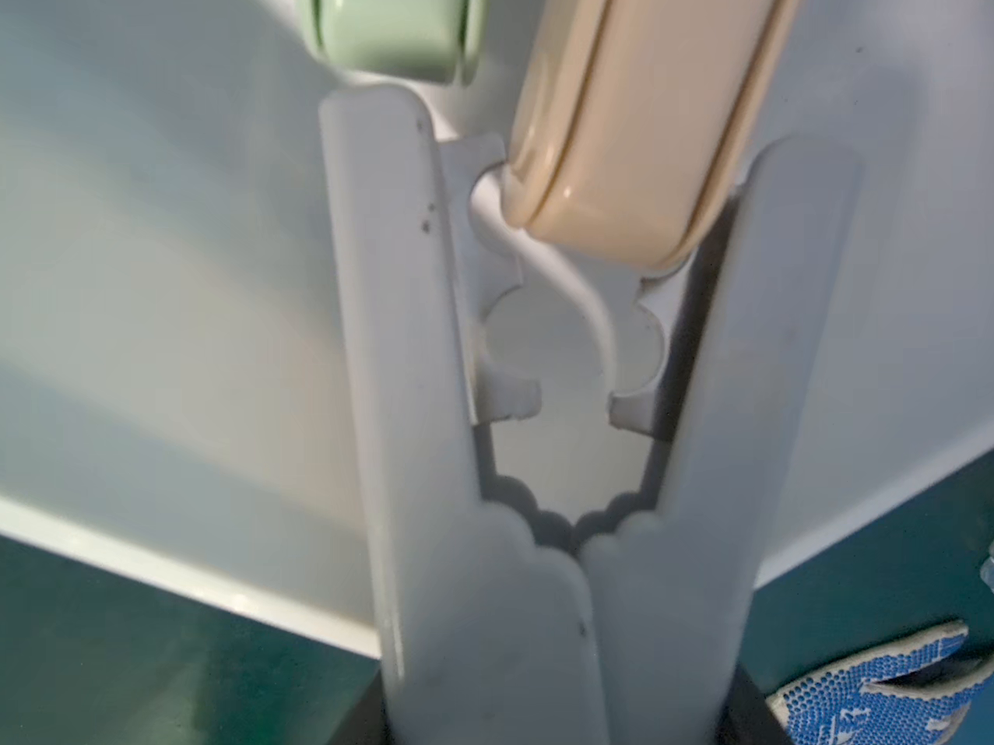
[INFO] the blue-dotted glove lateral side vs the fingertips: right
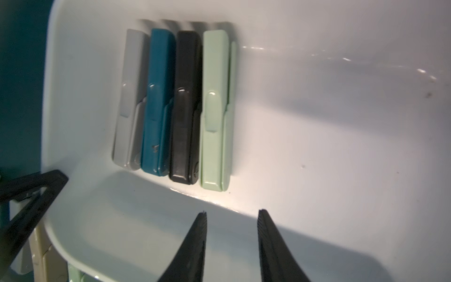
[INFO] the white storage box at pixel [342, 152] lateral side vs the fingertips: right
